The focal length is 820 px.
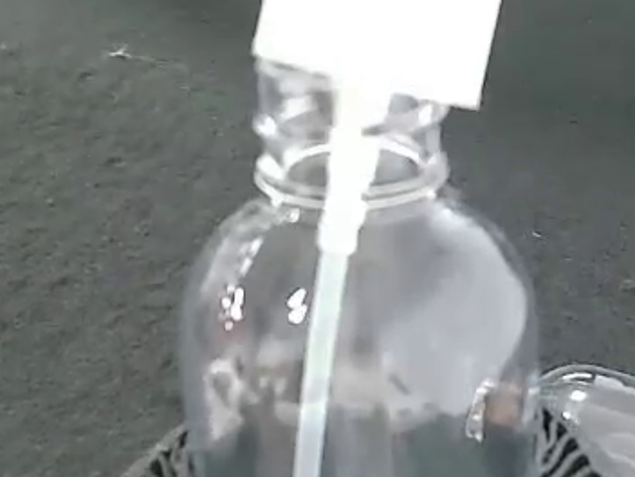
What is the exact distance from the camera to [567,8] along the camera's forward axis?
411 millimetres

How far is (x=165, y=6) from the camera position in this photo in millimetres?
441

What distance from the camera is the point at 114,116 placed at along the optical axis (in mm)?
382

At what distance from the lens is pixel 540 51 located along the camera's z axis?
0.388m

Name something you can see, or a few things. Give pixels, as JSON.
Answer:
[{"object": "bottle", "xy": [356, 378]}]

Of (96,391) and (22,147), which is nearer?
(96,391)

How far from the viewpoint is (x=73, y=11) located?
0.444 metres

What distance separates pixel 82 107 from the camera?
0.388 m

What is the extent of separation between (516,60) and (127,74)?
0.604ft

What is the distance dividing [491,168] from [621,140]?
60 mm

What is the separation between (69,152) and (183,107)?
0.052 m

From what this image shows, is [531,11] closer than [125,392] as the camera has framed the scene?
No

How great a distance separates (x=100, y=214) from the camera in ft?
1.121

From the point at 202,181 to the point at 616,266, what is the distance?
0.559 feet

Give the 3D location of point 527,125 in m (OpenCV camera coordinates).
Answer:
(0.092, -0.050, 0.353)

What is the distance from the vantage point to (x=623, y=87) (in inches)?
14.37

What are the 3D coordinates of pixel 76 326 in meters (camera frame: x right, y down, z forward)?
(-0.086, 0.032, 0.305)
